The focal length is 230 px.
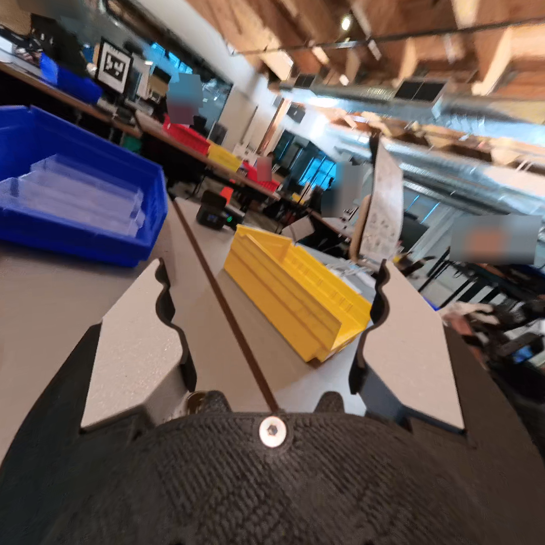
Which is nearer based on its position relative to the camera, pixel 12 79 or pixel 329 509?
pixel 329 509

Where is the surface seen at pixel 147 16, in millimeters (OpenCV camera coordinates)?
(-2656, -5429, 4846)

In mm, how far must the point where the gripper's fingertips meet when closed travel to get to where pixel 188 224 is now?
515

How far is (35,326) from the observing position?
20.6 cm

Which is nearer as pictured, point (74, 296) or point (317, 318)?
point (74, 296)

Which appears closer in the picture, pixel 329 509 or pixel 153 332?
pixel 329 509

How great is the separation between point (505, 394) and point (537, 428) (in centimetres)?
5.4

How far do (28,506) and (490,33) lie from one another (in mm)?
4090

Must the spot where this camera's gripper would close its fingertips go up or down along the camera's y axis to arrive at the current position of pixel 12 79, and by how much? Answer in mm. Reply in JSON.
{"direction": "up", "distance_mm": 979}

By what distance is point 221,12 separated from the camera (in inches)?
192.22

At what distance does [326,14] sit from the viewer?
363.2cm

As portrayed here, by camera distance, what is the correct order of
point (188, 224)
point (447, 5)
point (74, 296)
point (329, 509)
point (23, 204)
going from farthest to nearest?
point (447, 5)
point (188, 224)
point (23, 204)
point (74, 296)
point (329, 509)

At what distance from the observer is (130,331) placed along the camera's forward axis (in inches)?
3.05

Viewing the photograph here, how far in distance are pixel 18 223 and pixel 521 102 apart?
382.0 centimetres

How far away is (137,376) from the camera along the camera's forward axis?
6.4cm

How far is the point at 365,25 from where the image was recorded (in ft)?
9.76

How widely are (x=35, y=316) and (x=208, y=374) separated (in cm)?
17.2

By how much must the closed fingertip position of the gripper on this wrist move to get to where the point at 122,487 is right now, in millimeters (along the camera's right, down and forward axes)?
(-27, 54, -111)

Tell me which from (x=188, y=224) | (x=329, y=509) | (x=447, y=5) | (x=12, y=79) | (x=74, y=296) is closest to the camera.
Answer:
(x=329, y=509)

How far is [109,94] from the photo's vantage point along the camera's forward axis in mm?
2066

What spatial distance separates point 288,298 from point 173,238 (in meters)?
0.28

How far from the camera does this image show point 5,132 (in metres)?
0.32

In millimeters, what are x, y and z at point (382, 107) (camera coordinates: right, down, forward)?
(1698, -2550, 3539)

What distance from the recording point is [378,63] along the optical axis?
4034 mm

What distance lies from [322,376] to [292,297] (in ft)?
0.45

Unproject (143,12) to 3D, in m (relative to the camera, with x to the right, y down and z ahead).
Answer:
(-2.706, -5.450, 4.795)

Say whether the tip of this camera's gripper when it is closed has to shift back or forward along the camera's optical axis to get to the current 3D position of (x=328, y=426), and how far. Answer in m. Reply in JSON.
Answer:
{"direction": "back", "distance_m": 0.102}
